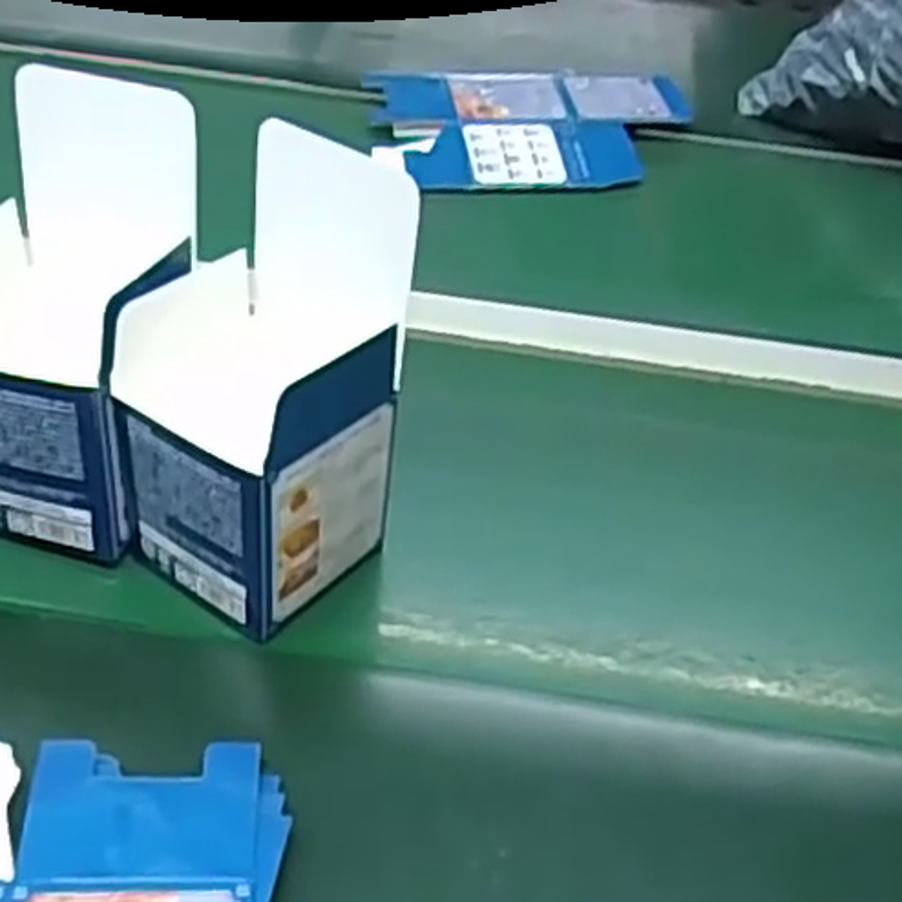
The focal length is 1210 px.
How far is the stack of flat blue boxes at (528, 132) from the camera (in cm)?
86.9
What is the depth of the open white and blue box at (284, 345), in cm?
50.0
